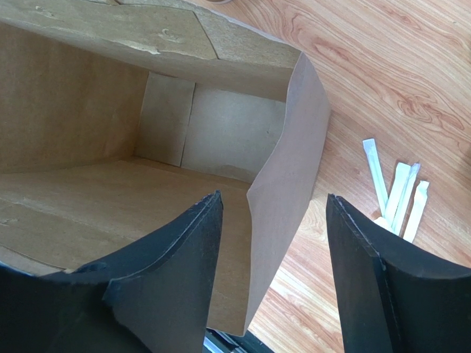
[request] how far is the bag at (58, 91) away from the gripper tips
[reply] 0.296 metres
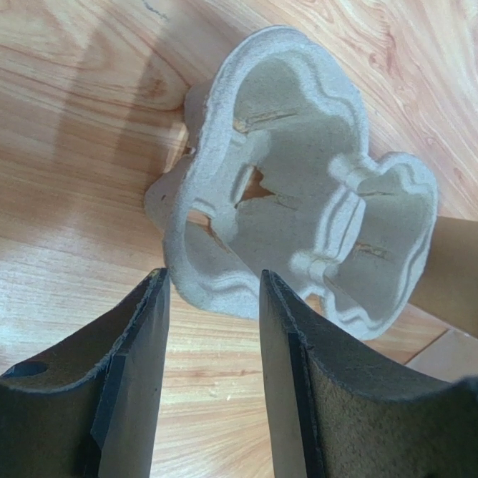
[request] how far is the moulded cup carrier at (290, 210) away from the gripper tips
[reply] 0.071 metres
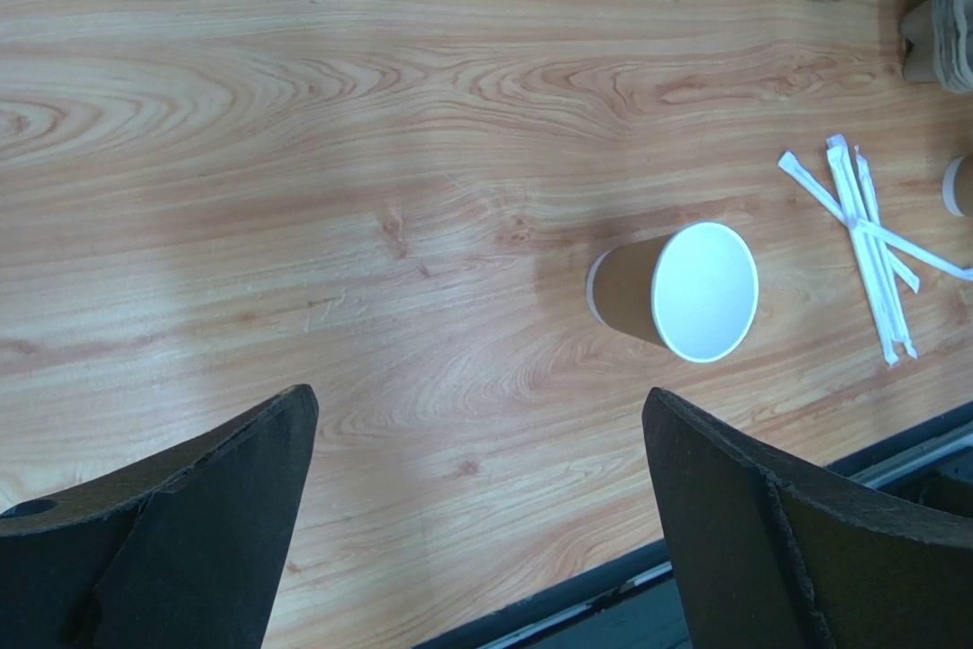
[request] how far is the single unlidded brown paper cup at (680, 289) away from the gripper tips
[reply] 0.254 metres
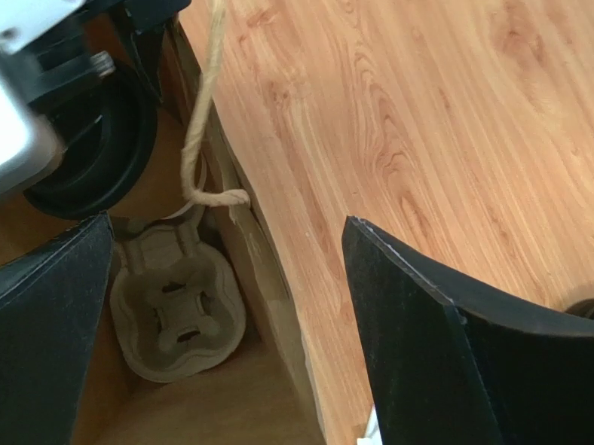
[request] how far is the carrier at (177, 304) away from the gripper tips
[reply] 0.313 metres
